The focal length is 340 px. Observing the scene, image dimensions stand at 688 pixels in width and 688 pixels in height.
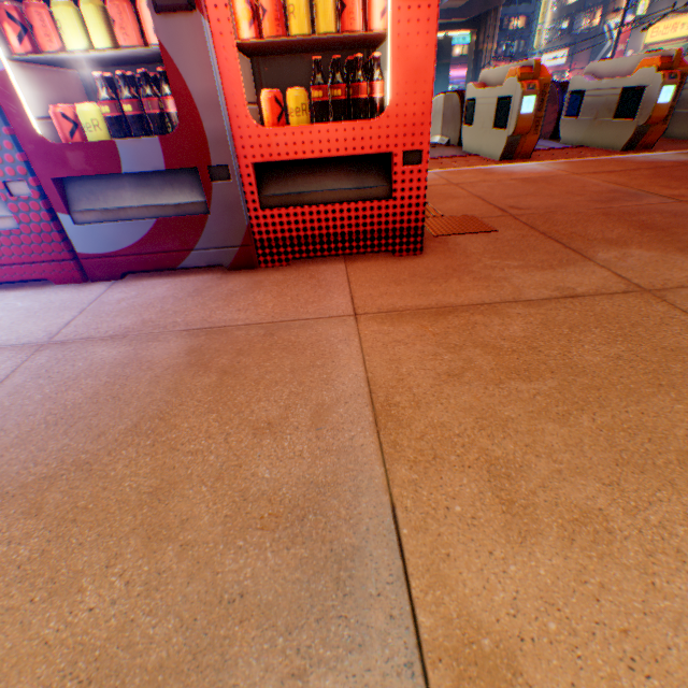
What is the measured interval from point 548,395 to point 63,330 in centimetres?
225

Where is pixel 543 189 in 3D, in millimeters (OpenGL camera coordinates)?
(2146, 1660, -3701)

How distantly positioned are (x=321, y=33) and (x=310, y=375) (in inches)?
70.0

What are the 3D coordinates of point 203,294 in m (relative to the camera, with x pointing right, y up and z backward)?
(-0.83, 0.30, -2.04)

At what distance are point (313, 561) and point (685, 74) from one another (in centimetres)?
756

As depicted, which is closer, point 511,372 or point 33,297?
point 511,372

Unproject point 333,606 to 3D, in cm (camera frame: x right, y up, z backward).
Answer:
(-2, -55, -72)

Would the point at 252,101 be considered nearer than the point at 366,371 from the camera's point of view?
No

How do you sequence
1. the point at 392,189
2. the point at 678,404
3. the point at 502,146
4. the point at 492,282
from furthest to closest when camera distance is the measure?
the point at 502,146 > the point at 392,189 > the point at 492,282 > the point at 678,404

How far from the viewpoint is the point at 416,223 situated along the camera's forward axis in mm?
2227

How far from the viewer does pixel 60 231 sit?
212cm

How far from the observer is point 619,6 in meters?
35.7

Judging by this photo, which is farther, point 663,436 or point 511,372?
point 511,372

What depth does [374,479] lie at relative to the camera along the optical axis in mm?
963

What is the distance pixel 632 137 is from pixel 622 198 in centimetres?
319

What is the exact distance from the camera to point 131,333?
5.61ft

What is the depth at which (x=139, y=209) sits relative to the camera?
2.07 metres

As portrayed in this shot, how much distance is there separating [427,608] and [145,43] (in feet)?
9.09

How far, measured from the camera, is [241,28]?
68.7 inches

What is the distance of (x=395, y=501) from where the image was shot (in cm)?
91

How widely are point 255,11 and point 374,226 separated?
4.03ft

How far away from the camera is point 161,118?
1913 mm

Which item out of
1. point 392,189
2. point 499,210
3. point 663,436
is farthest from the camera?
point 499,210
